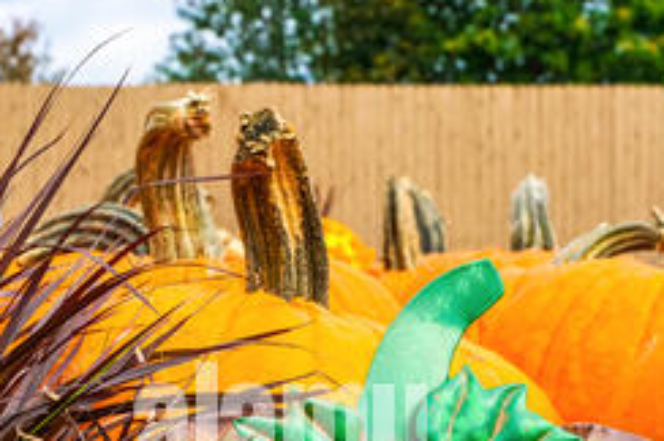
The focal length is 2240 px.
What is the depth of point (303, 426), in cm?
148.8
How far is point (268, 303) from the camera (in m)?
1.86
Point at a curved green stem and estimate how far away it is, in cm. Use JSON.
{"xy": [423, 349], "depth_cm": 156.9}
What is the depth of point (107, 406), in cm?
152.8
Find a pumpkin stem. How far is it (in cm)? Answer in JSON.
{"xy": [278, 210], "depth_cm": 181.0}
